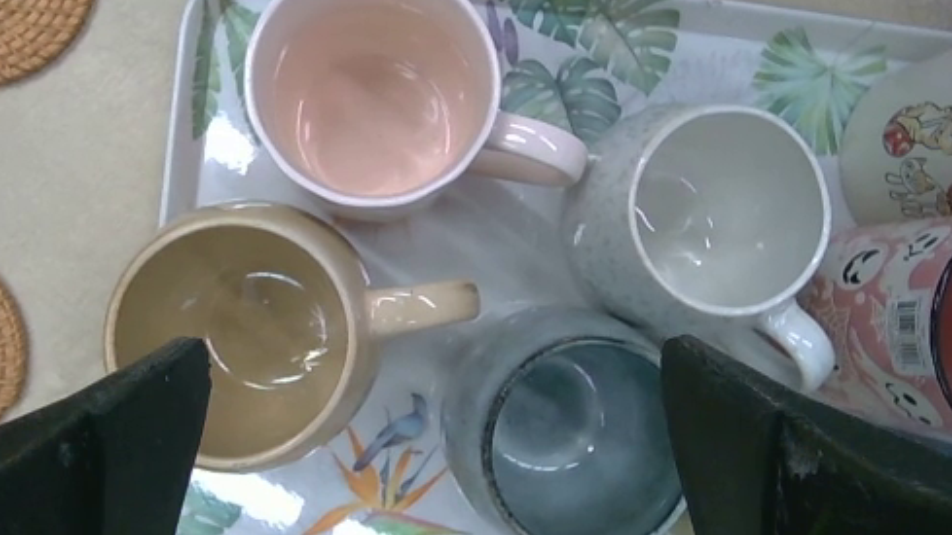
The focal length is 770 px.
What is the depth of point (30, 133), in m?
0.338
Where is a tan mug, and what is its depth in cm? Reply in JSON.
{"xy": [259, 279], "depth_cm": 32.9}
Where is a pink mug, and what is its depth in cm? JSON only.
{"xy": [929, 308], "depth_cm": 25.0}
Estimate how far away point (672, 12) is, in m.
0.361
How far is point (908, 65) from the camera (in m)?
0.379
